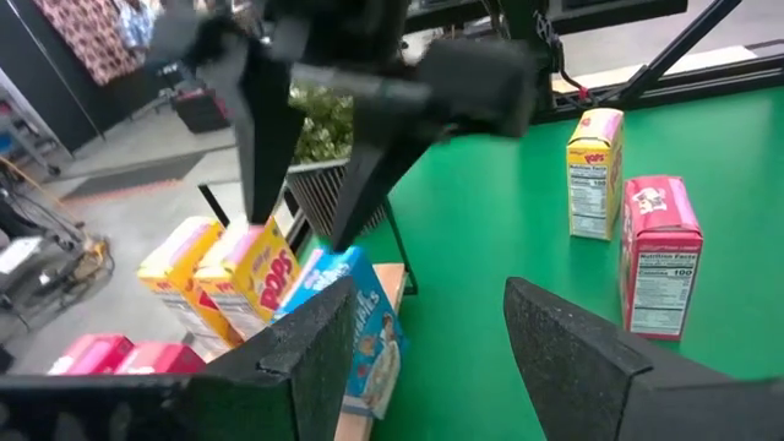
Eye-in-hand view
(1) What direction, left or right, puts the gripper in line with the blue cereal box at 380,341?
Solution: left
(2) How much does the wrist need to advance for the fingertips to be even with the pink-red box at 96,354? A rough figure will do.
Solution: 125 mm
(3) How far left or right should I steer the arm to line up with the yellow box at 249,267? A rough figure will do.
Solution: left: 130 mm
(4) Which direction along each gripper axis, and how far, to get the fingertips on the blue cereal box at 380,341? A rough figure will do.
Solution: left: 22 mm, down: 133 mm, forward: 159 mm
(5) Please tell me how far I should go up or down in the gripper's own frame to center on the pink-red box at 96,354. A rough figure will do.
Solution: down: 120 mm
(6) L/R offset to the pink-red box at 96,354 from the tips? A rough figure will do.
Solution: left: 216 mm
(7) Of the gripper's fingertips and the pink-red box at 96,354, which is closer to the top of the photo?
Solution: the gripper's fingertips
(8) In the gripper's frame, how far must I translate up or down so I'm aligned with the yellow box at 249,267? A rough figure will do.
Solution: down: 89 mm
